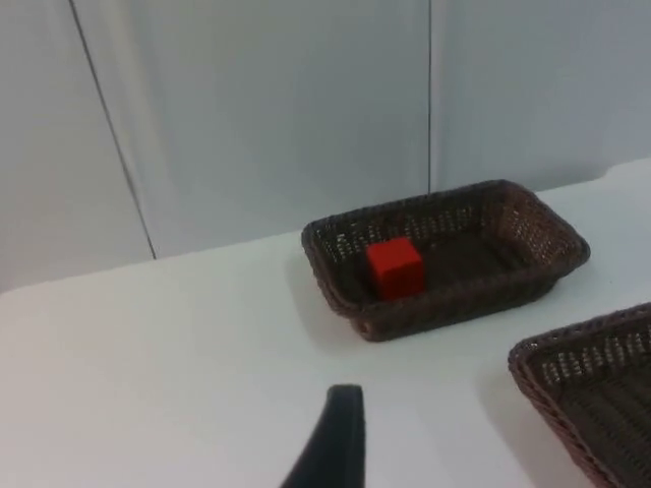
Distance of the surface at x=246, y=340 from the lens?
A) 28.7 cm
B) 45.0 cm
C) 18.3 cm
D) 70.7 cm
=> D)
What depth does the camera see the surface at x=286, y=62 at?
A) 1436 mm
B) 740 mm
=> B)
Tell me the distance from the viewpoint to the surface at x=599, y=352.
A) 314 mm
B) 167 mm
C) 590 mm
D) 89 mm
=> C)
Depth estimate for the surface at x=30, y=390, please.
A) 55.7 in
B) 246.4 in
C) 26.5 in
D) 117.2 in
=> C)
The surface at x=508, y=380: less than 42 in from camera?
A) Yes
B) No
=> A)
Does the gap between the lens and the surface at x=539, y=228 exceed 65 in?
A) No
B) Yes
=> A)
